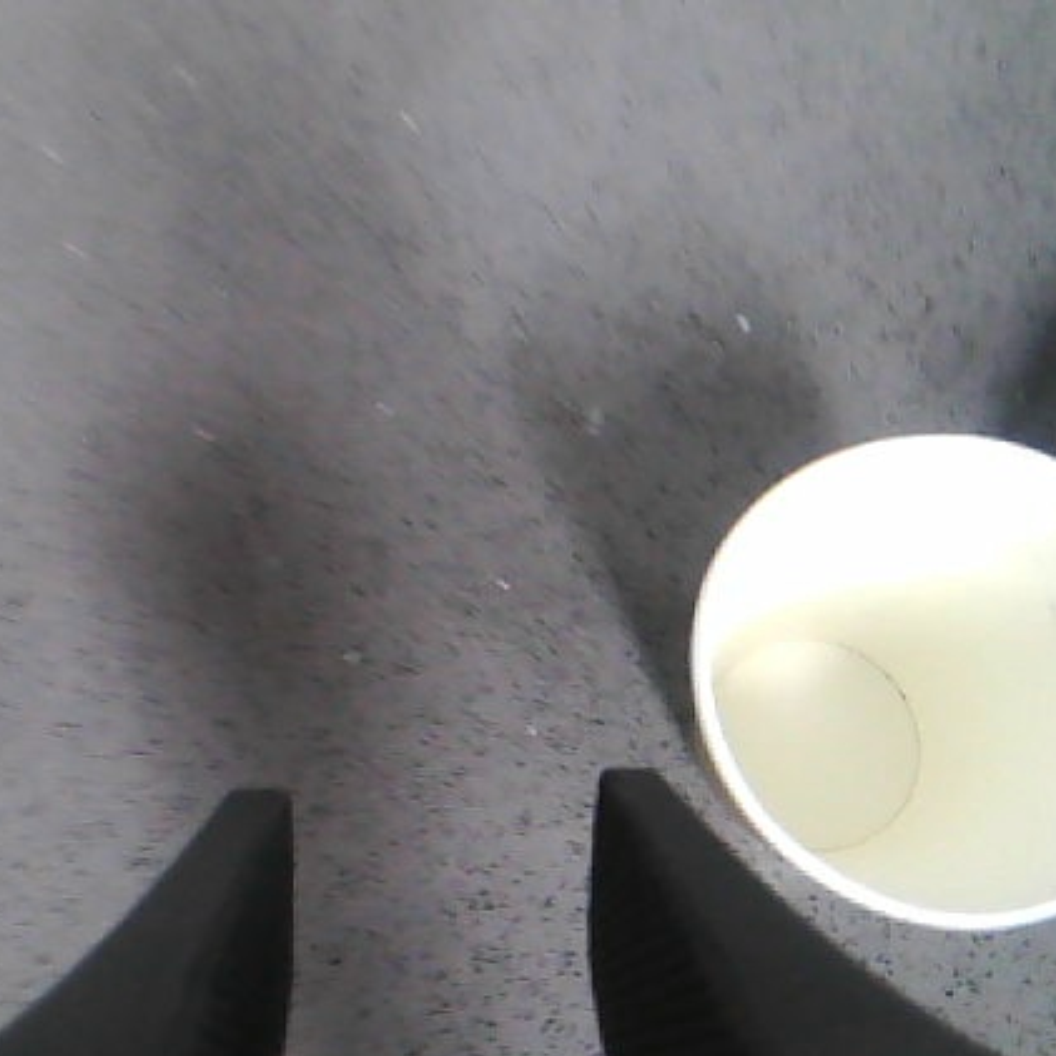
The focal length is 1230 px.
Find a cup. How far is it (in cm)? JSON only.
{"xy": [951, 688], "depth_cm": 28.8}
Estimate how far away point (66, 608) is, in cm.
37.4
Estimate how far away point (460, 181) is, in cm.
39.4
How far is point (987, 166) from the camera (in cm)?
37.1
